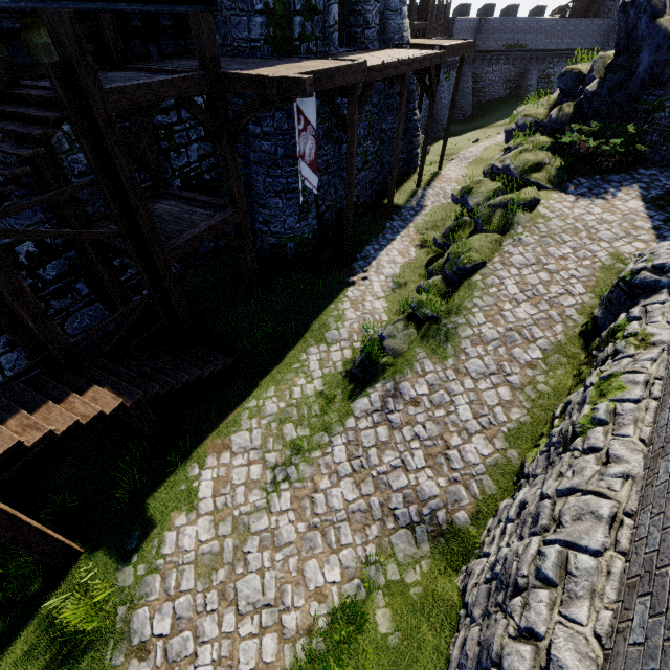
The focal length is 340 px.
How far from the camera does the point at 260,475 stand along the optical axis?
6.95m

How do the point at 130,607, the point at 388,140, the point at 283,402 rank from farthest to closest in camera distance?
the point at 388,140 → the point at 283,402 → the point at 130,607

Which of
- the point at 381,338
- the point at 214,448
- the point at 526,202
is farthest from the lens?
the point at 526,202

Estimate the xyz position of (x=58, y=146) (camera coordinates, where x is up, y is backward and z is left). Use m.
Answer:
(4.66, -8.26, 6.83)

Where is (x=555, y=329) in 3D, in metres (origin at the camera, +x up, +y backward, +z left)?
(0.14, -8.14, -5.36)

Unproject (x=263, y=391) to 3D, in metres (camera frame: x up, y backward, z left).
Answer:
(-1.44, -8.60, 1.84)

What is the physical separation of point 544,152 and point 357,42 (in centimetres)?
913

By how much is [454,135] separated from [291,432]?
36268 mm

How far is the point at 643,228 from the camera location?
32.1 feet

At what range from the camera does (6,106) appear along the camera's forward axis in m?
5.80

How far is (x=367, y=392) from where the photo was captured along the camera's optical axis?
7.96m

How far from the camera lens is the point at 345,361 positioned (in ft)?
30.2

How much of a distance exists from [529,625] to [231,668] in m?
4.48

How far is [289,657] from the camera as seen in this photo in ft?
16.2

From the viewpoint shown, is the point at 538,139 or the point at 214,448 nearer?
the point at 214,448

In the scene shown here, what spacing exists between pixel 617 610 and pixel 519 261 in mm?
8747

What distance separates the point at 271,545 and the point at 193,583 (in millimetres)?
1370

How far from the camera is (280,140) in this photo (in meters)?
10.8

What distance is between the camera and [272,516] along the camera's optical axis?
21.1 feet

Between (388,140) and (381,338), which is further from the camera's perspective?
(388,140)

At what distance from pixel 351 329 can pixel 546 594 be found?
7551 mm

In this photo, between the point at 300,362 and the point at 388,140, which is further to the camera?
the point at 388,140

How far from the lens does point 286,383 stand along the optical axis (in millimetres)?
8766
